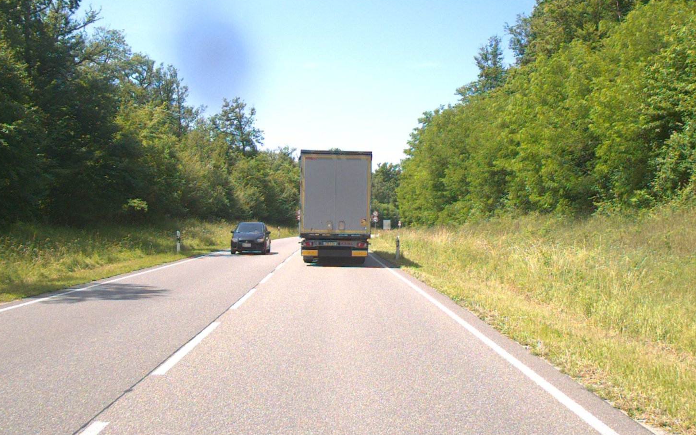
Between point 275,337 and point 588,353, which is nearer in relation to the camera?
point 588,353

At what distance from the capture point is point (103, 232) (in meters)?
40.5

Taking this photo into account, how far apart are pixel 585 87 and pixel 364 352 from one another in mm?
21399

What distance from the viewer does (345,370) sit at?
8084 millimetres

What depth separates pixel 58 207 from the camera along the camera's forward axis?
125 ft

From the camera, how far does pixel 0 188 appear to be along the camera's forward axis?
27.4 metres

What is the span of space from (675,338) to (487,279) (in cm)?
1127

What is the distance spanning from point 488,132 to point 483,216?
5.64 m

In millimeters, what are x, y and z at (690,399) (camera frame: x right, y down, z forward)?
(3054, 1546, 6880)

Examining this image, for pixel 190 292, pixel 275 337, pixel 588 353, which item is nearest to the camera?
pixel 588 353

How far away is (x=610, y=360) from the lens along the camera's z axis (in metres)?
8.67

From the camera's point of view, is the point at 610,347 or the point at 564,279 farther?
the point at 564,279

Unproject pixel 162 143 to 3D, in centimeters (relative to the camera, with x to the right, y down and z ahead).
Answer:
(-1268, -484, 5335)

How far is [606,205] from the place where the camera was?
89.0 ft

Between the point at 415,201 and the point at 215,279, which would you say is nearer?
the point at 215,279

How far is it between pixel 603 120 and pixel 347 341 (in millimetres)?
17362

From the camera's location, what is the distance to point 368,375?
7.83 meters

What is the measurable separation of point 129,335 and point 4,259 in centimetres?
1321

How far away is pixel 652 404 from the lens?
21.6 ft

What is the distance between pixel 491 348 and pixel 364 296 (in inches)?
273

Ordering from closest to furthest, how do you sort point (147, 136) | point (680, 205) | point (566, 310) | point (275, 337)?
1. point (275, 337)
2. point (566, 310)
3. point (680, 205)
4. point (147, 136)

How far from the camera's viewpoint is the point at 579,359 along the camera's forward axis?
874 cm

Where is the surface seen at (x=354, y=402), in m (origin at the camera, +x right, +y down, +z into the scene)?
(0.05, 1.51, 6.63)
